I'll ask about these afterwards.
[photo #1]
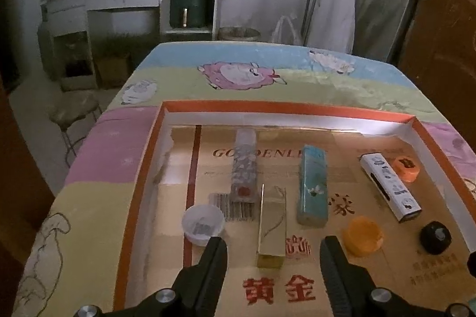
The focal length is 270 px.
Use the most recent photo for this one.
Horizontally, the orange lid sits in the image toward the right.
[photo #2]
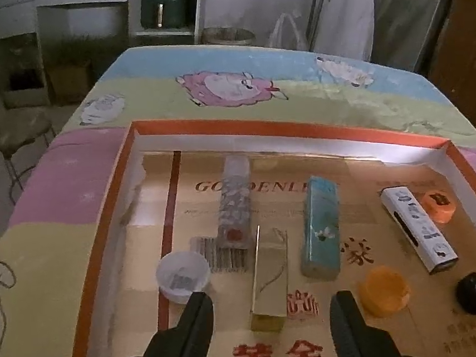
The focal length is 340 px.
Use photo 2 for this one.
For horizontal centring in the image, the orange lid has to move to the left.
